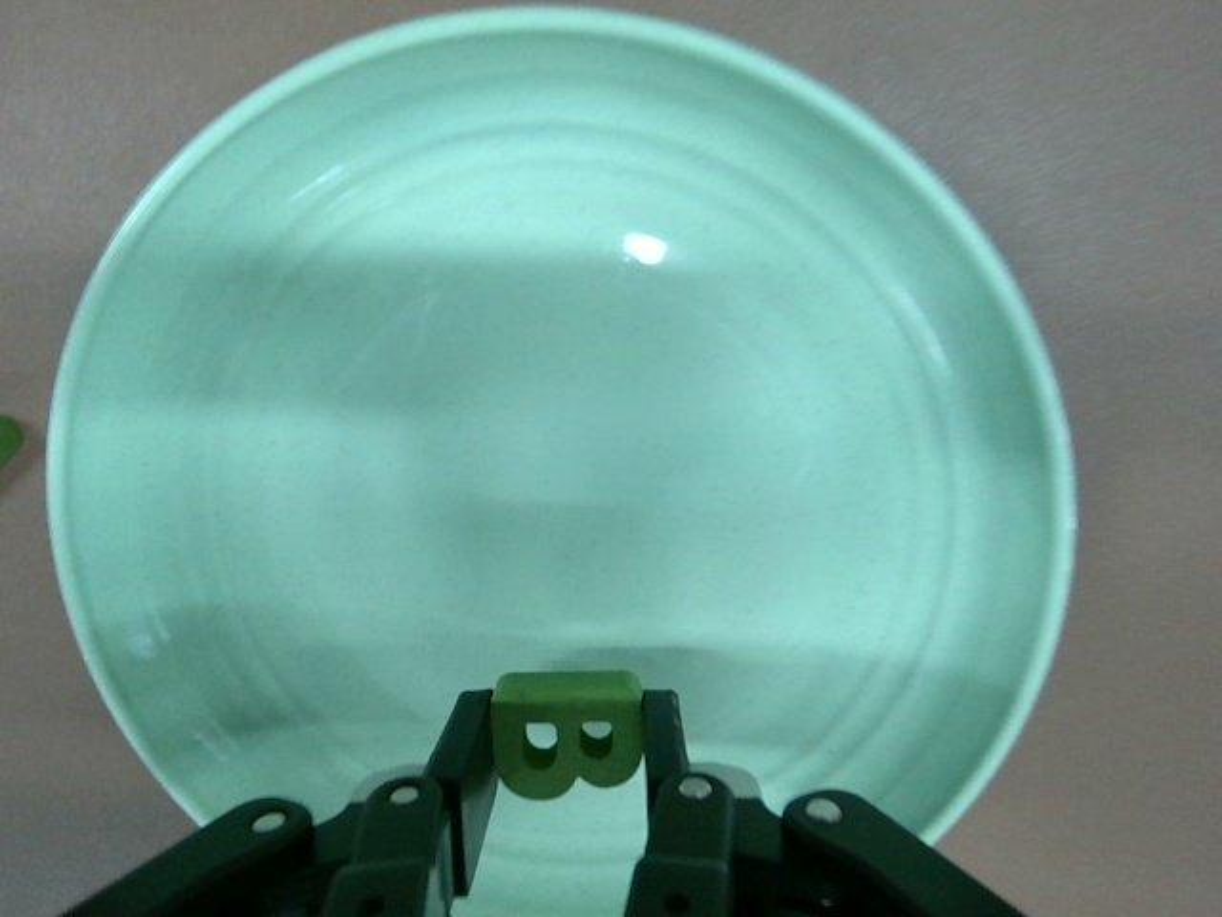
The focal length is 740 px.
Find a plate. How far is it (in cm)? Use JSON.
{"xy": [575, 383], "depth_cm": 15.5}
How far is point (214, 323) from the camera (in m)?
0.15
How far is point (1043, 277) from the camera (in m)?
0.15
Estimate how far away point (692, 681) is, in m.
0.17
